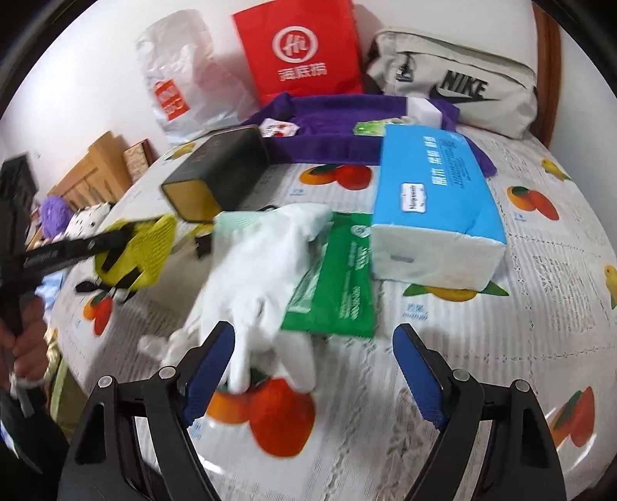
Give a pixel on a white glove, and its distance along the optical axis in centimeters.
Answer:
[262, 269], 16.8 centimeters

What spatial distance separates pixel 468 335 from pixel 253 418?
14.9 cm

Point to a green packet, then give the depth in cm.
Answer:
[339, 285], 15.3 cm

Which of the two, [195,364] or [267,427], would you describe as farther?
[267,427]

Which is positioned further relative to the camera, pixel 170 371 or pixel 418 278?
pixel 418 278

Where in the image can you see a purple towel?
[328,130]

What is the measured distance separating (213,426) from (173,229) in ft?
0.471

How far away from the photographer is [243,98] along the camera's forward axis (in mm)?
419

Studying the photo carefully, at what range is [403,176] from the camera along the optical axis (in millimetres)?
147

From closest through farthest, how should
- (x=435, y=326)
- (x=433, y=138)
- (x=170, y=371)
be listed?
(x=170, y=371), (x=435, y=326), (x=433, y=138)

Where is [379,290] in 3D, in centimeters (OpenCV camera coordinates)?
(4.6, 2.0, 16.1)

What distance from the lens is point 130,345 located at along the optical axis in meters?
0.165

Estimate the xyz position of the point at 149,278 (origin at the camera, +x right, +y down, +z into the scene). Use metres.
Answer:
(-0.118, 0.011, 0.140)

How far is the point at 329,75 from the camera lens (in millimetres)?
359

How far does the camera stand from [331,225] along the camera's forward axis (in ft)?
0.652

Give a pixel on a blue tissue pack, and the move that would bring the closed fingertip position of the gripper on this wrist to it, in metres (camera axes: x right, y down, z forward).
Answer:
(431, 200), offset (0.070, -0.073, -0.002)

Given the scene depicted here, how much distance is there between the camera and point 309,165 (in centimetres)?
28.0

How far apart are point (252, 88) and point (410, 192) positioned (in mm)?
501

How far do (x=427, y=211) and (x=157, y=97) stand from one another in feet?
1.912

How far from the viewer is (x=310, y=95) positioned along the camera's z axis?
0.403 m

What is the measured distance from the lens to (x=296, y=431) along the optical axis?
4.50 inches
